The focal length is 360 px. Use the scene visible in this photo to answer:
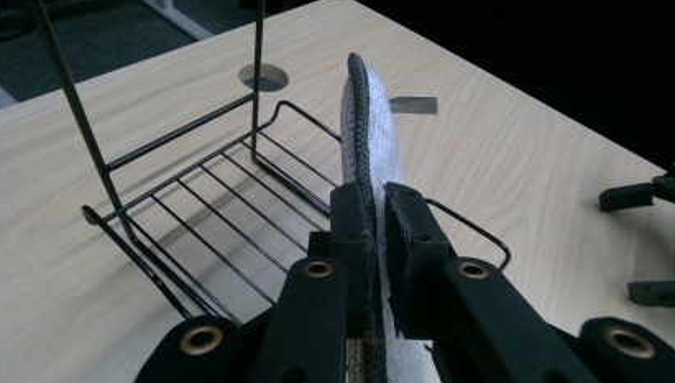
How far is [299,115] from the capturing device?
0.333m

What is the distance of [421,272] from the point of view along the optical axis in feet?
0.255

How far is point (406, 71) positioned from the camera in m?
0.430

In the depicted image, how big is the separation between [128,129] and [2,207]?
0.308 feet

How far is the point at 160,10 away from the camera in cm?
158.1

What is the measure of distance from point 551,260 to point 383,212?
25.0cm

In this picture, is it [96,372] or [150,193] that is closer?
[96,372]

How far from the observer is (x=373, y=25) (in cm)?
48.9

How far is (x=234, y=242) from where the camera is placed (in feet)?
0.781

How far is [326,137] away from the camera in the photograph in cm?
32.3

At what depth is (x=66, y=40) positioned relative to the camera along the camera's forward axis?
4.364ft

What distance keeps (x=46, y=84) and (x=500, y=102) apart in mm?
1389

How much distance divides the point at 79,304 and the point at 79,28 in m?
1.631

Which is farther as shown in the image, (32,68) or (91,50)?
(91,50)

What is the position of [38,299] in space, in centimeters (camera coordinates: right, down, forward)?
(-16.0, 5.8, 19.2)

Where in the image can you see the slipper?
[371,133]

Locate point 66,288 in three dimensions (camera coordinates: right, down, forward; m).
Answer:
(-0.150, 0.054, 0.198)

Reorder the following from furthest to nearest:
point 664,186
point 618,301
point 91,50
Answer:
point 91,50 > point 664,186 > point 618,301
